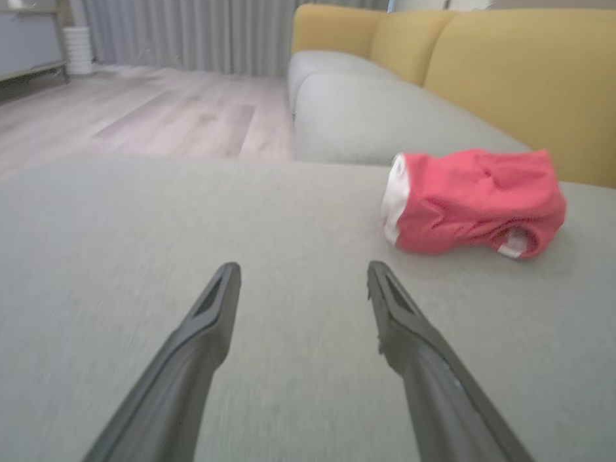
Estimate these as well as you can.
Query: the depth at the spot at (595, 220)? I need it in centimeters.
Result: That's 40.8 centimeters.
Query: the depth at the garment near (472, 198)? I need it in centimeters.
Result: That's 28.9 centimeters.
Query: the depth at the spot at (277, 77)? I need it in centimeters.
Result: That's 345.5 centimeters.
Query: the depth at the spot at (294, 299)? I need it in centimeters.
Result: That's 24.4 centimeters.
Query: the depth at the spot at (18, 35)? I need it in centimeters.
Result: That's 190.7 centimeters.
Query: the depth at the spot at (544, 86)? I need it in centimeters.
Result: That's 85.8 centimeters.
